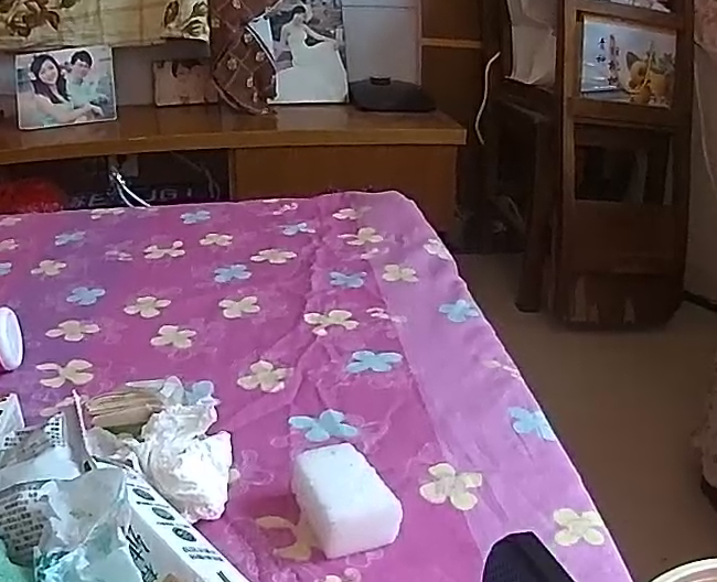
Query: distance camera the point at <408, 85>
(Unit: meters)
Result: 1.770
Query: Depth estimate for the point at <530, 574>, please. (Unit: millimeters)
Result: 97
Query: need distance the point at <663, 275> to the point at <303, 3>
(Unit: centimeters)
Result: 112.6
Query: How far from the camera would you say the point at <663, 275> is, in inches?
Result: 59.9
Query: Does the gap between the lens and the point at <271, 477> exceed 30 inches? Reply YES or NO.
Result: NO
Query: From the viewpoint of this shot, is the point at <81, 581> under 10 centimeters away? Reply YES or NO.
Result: NO
